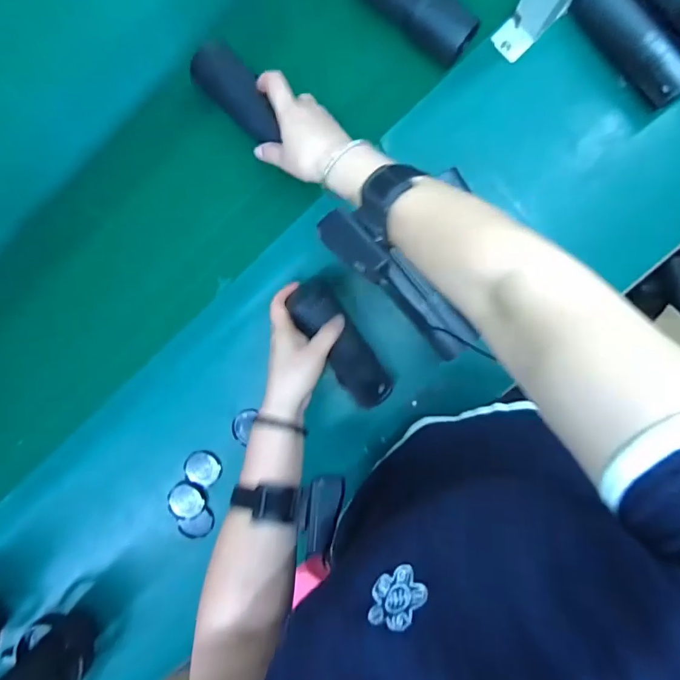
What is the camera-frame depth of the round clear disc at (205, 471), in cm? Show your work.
Edges: (205, 450), (205, 489)
True span across the view: about 5.3 cm
Apparent span = 489 - 450 = 39 px
Focal length: about 450 px
Distance from the camera = focal length * true span / apparent span = 450 * 5.3 / 39 = 61.2 cm
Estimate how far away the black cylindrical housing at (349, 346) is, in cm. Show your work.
Edges: (298, 284), (379, 405)
True span across the view: about 17.2 cm
Apparent span = sqrt((379 - 298)^2 + (405 - 284)^2) = 146 px
Distance from the camera = focal length * true span / apparent span = 450 * 17.2 / 146 = 53.0 cm
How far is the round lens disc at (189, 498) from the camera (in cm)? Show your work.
Edges: (167, 500), (206, 500)
True span across the view: about 5.3 cm
Apparent span = 206 - 167 = 39 px
Distance from the camera = focal length * true span / apparent span = 450 * 5.3 / 39 = 61.2 cm
